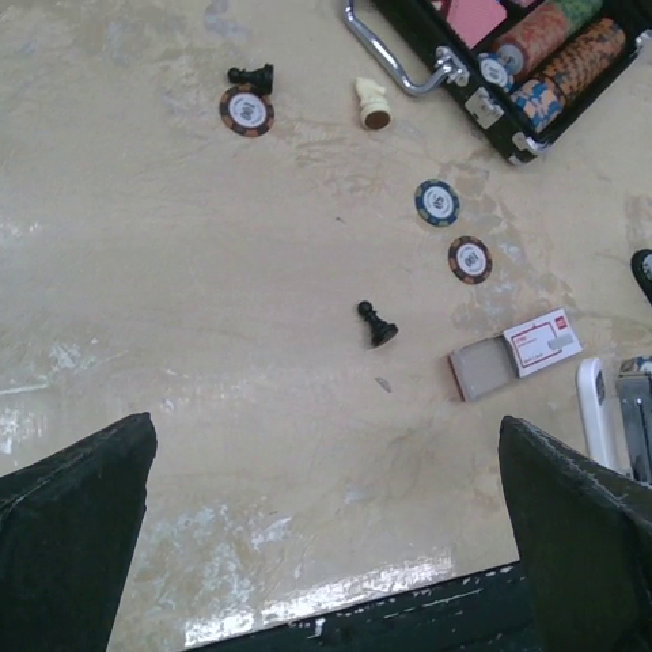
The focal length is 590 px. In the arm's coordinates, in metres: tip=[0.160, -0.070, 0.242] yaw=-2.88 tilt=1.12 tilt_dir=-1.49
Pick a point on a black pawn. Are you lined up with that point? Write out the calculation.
Black pawn: pixel (258, 78)
Going straight down, the gripper lands at: (205, 456)
Gap right in the picture ≈ 0.017 m
Gap up in the picture ≈ 0.266 m
Picture right, in the arm's axes = (cos(yaw), sin(yaw)) = (cos(-2.88), sin(-2.88)) = (-0.966, -0.259)
Picture up, in the arm's axes = (-sin(yaw), cos(yaw)) = (0.259, -0.966)
Move = gap right * picture right + gap up * picture up = 0.017 * (-0.966, -0.259) + 0.266 * (0.259, -0.966) = (0.052, -0.261) m
Goal = tip + move = (0.160, -0.070) + (0.052, -0.261) = (0.212, -0.331) m
Distance to move = sqrt(0.052^2 + (-0.261)^2) = 0.266 m
Lined up (within 0.02 m)? 0.266 >= 0.02, so no
